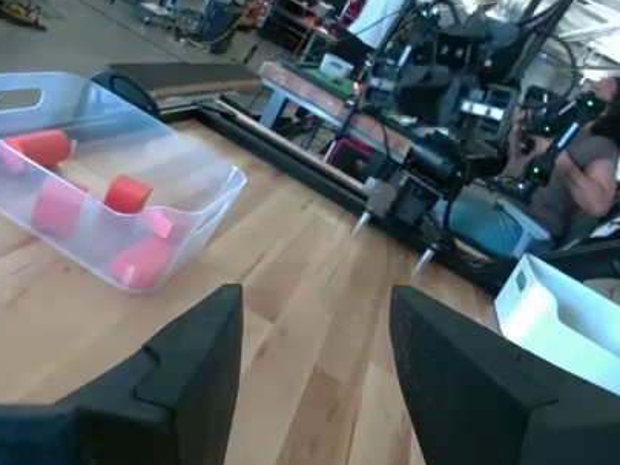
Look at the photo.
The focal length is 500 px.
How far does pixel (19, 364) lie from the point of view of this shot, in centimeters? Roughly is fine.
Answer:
About 26 centimeters
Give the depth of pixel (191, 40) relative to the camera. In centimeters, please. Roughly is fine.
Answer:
About 441 centimeters
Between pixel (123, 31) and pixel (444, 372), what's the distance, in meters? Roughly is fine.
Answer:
About 5.17 meters
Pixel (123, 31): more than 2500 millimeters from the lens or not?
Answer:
Yes
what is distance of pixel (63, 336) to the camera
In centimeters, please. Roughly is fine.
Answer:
About 29 centimeters
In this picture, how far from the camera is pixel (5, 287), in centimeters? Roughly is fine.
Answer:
About 30 centimeters
